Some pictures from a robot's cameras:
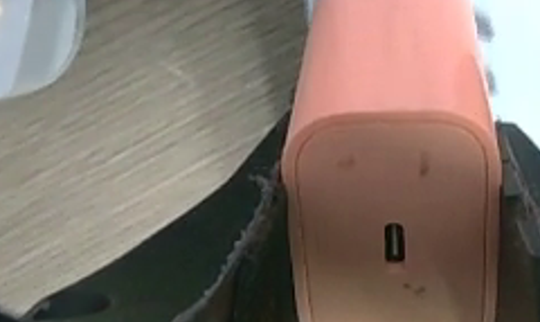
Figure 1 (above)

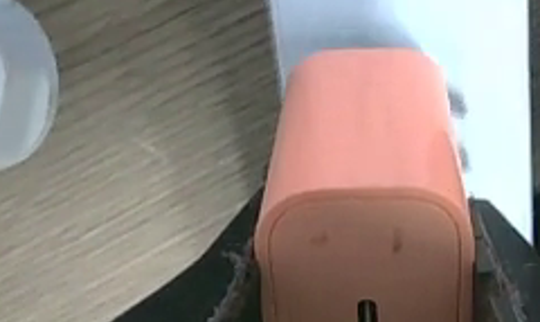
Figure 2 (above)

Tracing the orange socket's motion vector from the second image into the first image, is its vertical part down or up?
Up.
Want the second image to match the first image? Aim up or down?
Down.
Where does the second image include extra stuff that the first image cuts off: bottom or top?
Top.
